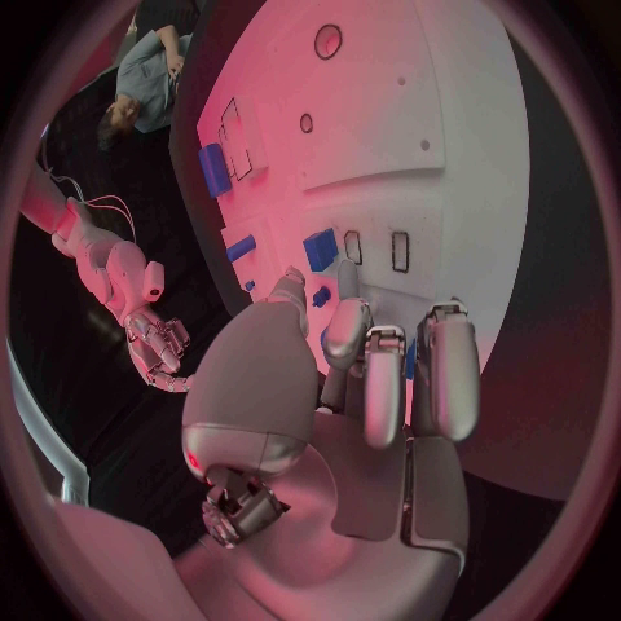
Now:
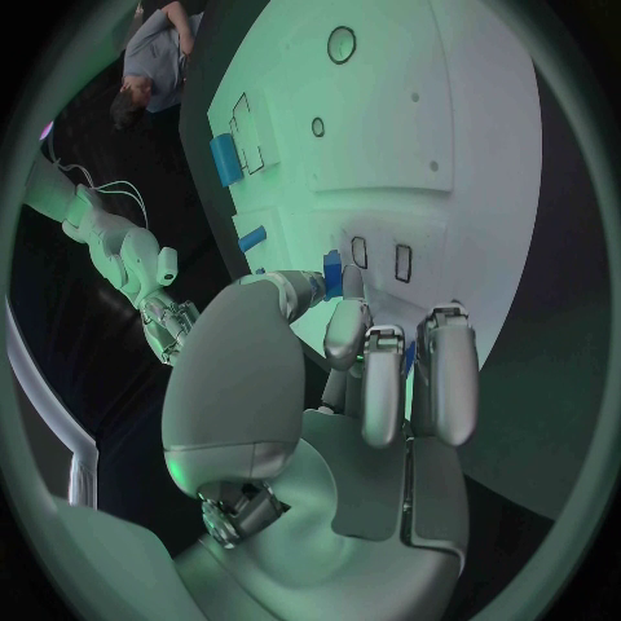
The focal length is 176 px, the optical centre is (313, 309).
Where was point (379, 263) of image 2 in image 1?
[374, 256]
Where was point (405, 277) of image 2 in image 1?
[403, 267]
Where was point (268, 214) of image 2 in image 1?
[257, 221]
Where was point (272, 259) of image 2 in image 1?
[261, 268]
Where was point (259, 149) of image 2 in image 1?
[247, 152]
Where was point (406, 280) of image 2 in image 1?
[405, 269]
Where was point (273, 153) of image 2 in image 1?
[262, 157]
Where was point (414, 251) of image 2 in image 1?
[411, 237]
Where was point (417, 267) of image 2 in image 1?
[415, 253]
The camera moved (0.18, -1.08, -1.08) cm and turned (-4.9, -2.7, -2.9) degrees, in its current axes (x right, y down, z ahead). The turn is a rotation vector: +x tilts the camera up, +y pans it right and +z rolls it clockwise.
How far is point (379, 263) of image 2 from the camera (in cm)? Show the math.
Same point in image 1: (374, 256)
Lens distortion: too large to triangulate
Estimated depth: about 12.7 cm
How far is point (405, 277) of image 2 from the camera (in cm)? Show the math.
Same point in image 1: (403, 267)
Lens distortion: too large to triangulate
Estimated depth: about 11.5 cm
